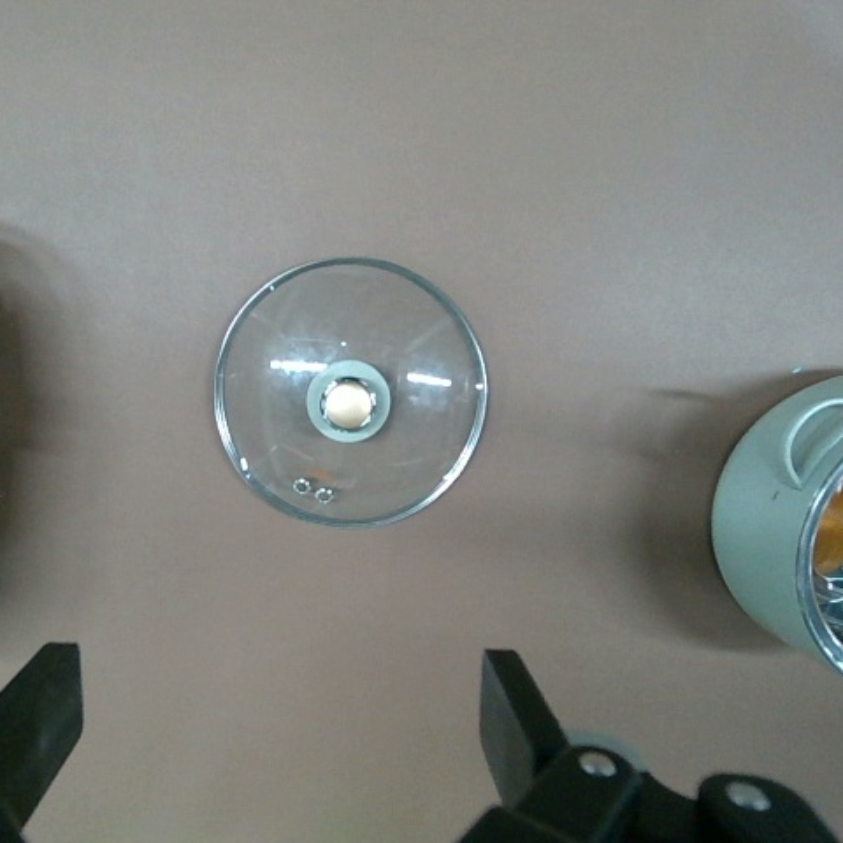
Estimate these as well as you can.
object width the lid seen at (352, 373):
9 inches
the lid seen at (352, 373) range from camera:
22 inches
